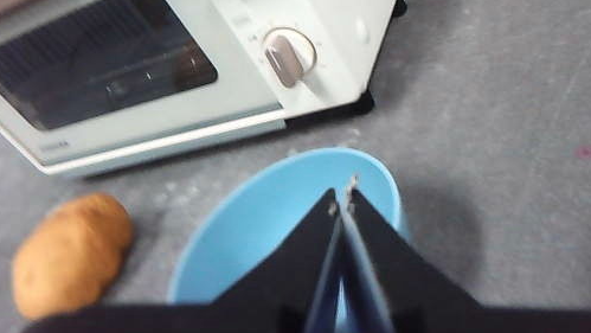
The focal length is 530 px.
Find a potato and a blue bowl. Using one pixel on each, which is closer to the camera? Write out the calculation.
Potato: at (70, 254), depth ≈ 35.9 cm
Blue bowl: at (264, 231), depth ≈ 30.3 cm
Depths: 30.3 < 35.9
Closer: blue bowl
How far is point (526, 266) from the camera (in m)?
0.246
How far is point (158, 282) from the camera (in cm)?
36.6
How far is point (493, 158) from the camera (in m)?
0.309
